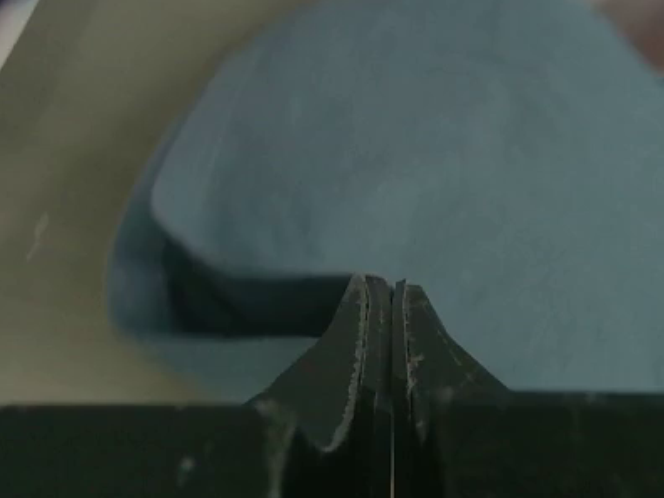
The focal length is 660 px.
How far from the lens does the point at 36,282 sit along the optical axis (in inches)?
17.28

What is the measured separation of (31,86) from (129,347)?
0.191 metres

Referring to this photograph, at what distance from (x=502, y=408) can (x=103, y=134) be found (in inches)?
19.29

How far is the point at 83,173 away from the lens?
0.470m

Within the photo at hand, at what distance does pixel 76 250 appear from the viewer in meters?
0.456

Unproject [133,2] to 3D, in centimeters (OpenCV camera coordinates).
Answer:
(-15.5, -19.3, 52.3)

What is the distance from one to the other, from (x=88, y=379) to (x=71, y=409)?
0.435 m

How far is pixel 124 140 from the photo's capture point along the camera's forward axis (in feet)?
1.613

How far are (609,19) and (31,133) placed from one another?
0.559 m

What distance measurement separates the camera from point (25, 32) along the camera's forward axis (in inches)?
18.61

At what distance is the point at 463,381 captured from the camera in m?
0.088

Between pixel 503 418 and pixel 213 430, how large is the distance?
0.049 ft

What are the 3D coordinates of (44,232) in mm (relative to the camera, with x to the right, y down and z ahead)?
(-186, -12, 449)

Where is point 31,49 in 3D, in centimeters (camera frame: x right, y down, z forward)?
(-20.8, -13.9, 47.2)

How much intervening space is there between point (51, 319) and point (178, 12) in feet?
0.866

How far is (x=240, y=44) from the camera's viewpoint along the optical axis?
0.567 meters

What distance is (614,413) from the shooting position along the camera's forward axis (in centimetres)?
3.3

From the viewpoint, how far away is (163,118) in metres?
0.512
